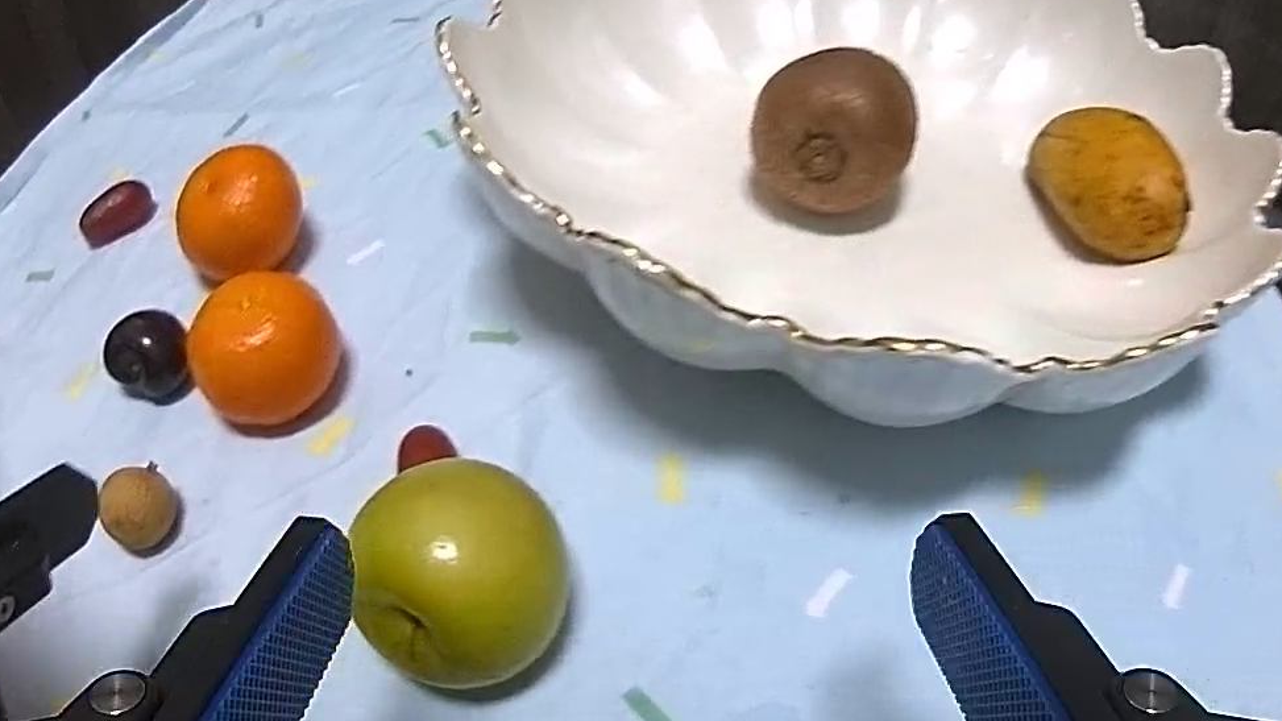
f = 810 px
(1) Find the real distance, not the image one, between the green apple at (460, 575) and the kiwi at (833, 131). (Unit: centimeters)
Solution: I'd say 17 cm.
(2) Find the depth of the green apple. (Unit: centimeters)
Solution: Roughly 14 cm from the viewpoint.
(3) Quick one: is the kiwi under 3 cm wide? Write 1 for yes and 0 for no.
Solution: 0
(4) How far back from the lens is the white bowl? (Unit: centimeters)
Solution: 32 cm or so.
